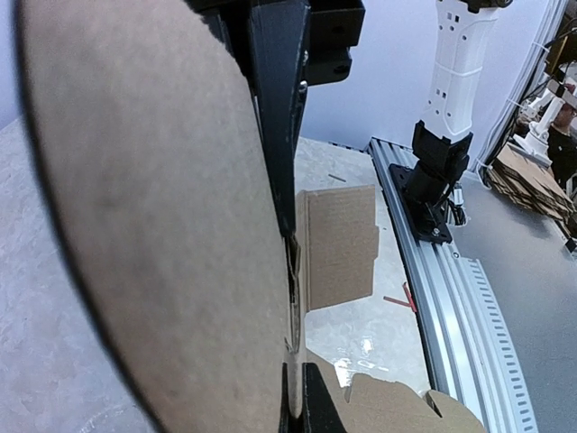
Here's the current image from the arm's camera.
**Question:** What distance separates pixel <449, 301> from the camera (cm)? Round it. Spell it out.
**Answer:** thirty-six centimetres

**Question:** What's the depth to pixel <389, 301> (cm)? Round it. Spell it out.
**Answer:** thirty-four centimetres

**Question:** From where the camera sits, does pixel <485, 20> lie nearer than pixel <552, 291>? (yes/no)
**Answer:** yes

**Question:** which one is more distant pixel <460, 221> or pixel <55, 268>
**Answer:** pixel <460, 221>

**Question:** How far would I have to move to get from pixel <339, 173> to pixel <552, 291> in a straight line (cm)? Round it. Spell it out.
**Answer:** forty-five centimetres

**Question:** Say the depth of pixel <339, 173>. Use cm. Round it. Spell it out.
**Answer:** fifty-three centimetres

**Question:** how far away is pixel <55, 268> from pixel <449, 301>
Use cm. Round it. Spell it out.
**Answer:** forty-six centimetres

